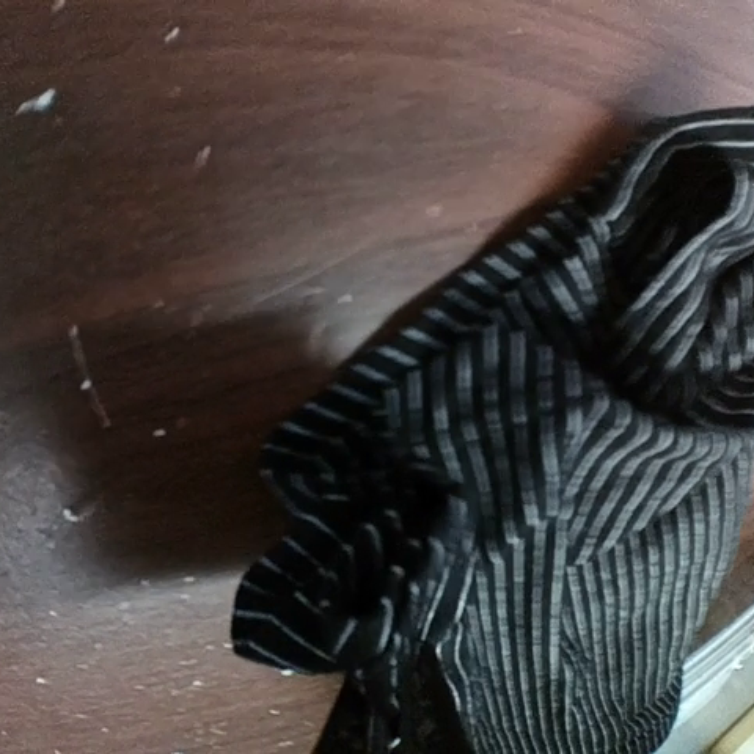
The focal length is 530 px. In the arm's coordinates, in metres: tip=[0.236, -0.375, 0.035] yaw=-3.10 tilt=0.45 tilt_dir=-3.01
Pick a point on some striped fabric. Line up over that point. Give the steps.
Striped fabric: at (512, 487)
Where the gripper would land: (346, 581)
Error right in the picture ≈ 0.028 m
Error up in the picture ≈ 0.030 m
Picture right, in the arm's axes = (cos(yaw), sin(yaw)) = (cos(-3.10), sin(-3.10)) = (-0.999, -0.042)
Picture up, in the arm's axes = (-sin(yaw), cos(yaw)) = (0.042, -0.999)
Move = error right × picture right + error up × picture up = 0.028 × (-0.999, -0.042) + 0.030 × (0.042, -0.999) = (-0.027, -0.031) m
Target = tip + move = (0.236, -0.375) + (-0.027, -0.031) = (0.209, -0.406) m
Length of the move = √((-0.027)² + (-0.031)²) = 0.041 m
Lined up to begin with (within 0.02 m)? 0.041 ≥ 0.02, so no
